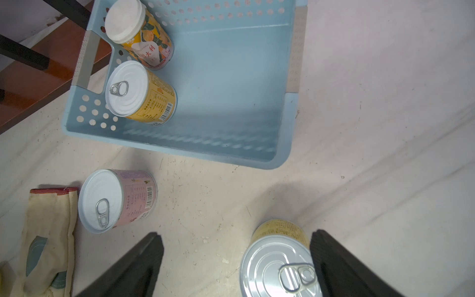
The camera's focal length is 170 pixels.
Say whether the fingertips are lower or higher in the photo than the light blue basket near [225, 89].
Lower.
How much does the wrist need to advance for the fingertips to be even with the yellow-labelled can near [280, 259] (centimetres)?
3.0 centimetres.
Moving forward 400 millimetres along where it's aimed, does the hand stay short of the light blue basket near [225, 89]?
No.
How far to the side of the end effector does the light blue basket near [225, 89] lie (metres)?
Left: 0.016 metres.
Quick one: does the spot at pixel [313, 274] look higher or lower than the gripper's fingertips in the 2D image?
Lower.
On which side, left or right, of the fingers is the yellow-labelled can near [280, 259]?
Right.
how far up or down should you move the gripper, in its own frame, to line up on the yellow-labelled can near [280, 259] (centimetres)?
Down: 6.7 centimetres.
